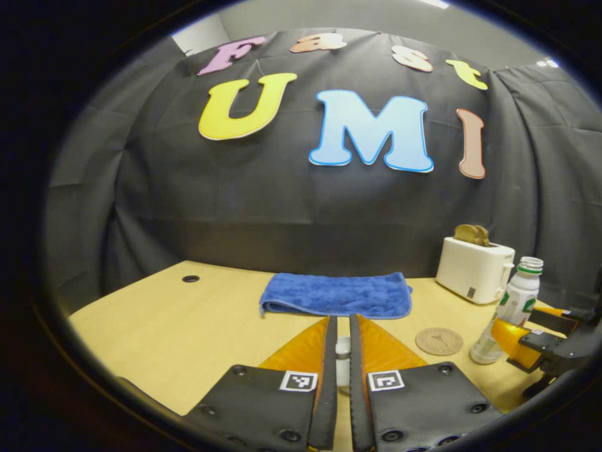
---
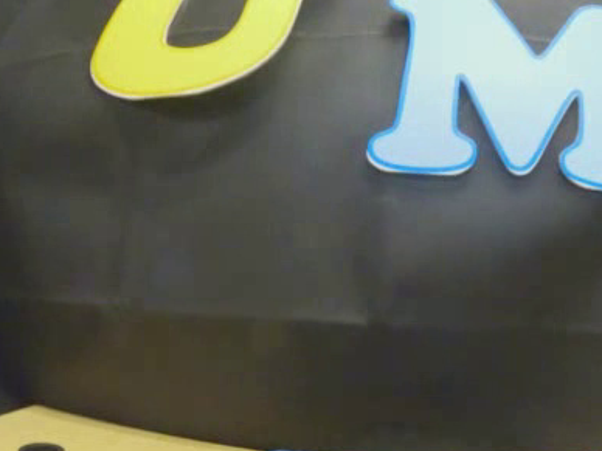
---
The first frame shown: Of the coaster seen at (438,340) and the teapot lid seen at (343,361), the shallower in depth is the teapot lid.
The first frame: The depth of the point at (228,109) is 24.0 inches.
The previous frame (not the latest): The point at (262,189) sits 26.0 inches from the camera.
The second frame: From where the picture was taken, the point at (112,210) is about 27.1 inches away.
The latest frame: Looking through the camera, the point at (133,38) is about 27.7 inches away.
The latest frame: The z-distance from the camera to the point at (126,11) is 28.4 inches.
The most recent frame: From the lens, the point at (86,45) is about 28.1 inches away.
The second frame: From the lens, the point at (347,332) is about 23.5 inches away.
